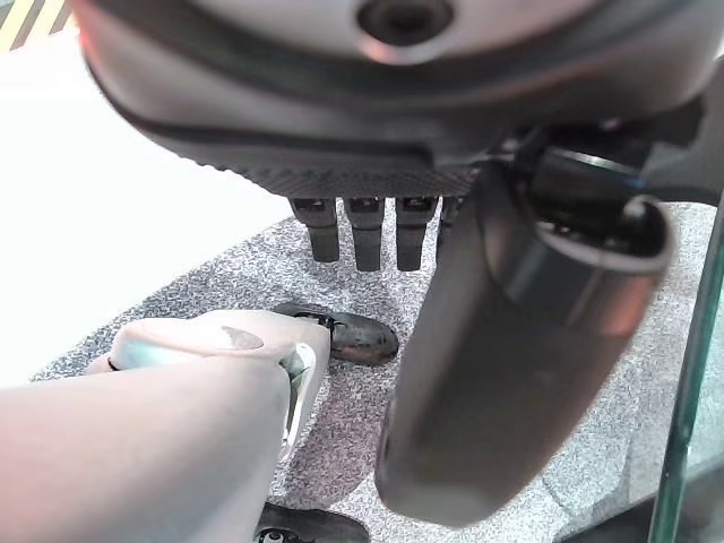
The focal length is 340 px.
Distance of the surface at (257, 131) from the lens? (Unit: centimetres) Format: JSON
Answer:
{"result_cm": 6.3}
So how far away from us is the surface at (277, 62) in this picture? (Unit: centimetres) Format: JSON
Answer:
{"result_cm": 5.4}
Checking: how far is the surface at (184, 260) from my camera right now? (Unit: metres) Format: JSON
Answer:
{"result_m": 0.477}
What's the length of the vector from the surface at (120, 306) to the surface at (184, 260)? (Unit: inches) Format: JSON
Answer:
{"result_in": 4.0}
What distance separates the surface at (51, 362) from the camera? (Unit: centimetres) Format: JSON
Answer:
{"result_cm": 44.4}
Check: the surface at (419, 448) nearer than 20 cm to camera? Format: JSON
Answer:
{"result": true}
